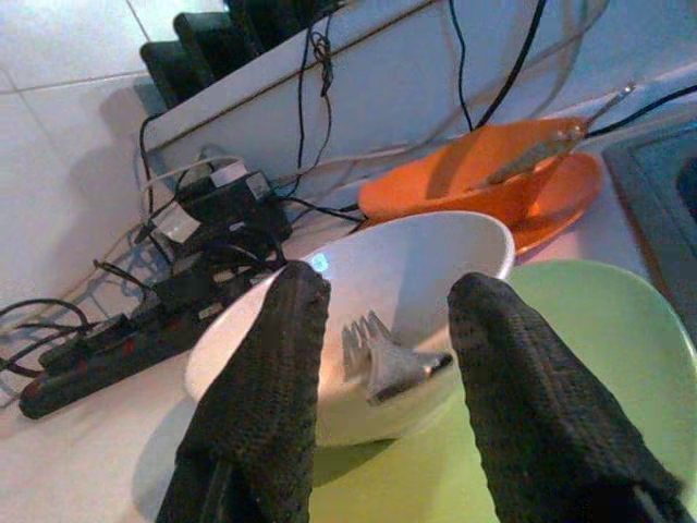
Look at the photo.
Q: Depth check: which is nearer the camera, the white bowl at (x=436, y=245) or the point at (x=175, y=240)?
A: white bowl at (x=436, y=245)
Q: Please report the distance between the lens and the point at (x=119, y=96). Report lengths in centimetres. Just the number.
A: 71.4
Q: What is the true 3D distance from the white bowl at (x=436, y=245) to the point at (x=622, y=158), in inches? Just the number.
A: 10.3
